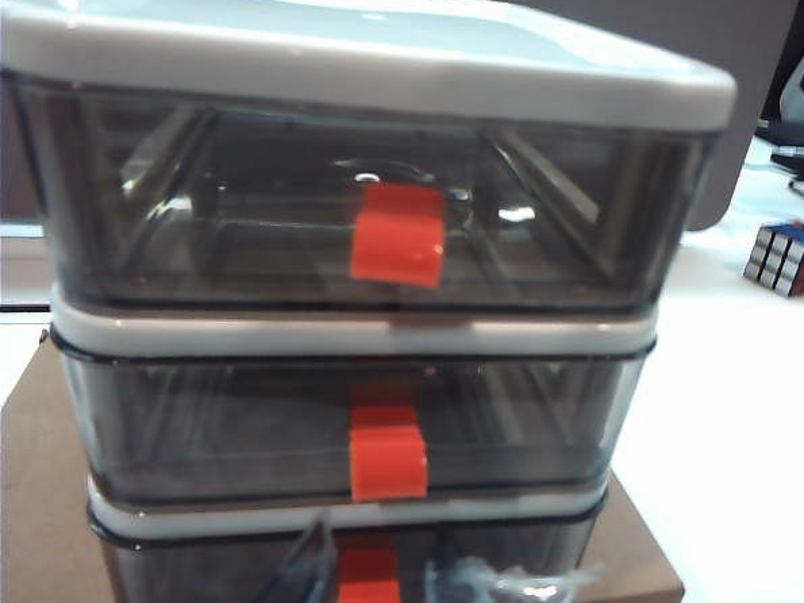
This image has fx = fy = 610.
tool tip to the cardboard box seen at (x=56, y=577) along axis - 5.7 cm
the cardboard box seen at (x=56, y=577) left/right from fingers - left: 11.0 cm
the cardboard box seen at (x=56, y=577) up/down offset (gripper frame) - down: 8.6 cm
